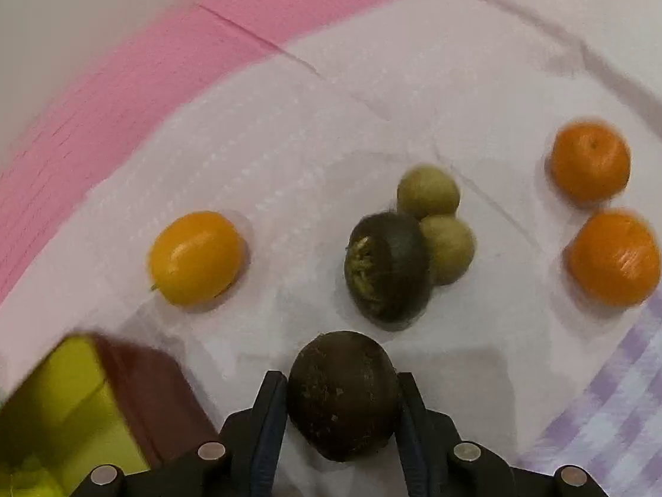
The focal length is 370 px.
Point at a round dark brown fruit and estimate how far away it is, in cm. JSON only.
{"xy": [343, 398], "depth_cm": 10.2}
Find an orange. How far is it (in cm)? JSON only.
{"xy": [195, 258], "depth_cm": 13.2}
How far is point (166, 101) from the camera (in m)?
0.200
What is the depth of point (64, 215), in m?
0.190
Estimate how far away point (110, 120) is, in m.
0.207
